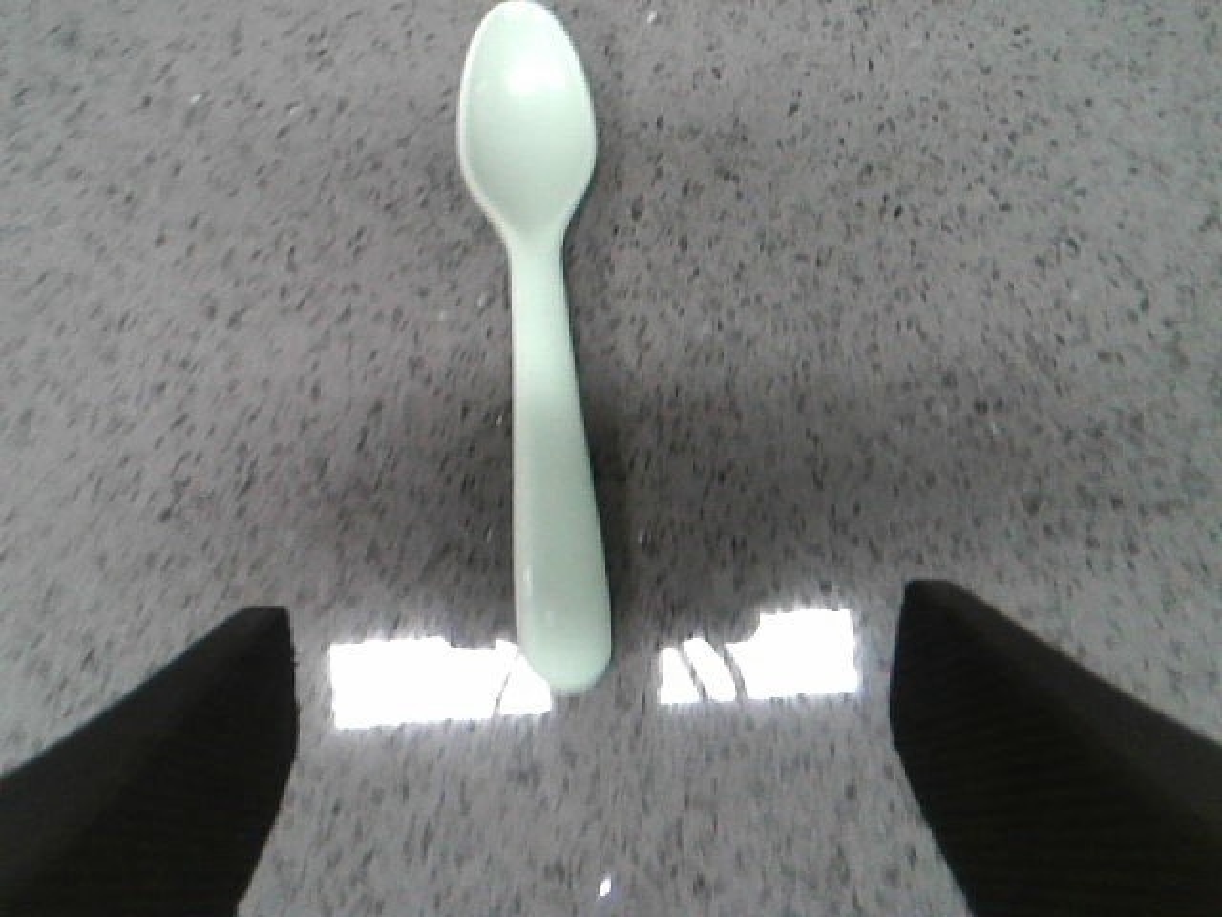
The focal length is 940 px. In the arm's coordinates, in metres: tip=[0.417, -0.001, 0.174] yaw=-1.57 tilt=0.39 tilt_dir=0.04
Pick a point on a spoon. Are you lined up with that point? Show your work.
Spoon: at (545, 440)
Going straight down, the gripper lands at: (588, 551)
Error right in the image ≈ -0.010 m
Error up in the image ≈ 0.025 m
Image right, in the arm's axes = (cos(yaw), sin(yaw)) = (cos(-1.57), sin(-1.57)) = (0.001, -1.000)
Image up, in the arm's axes = (-sin(yaw), cos(yaw)) = (1.000, 0.001)
Move = error right · image right + error up · image up = -0.010 · (0.001, -1.000) + 0.025 · (1.000, 0.001) = (0.025, 0.010) m
Goal = tip + move = (0.417, -0.001) + (0.025, 0.010) = (0.442, 0.009) m
Distance to move = √(0.025² + 0.010²) = 0.027 m
Lined up (within 0.02 m)? 0.027 ≥ 0.02, so no
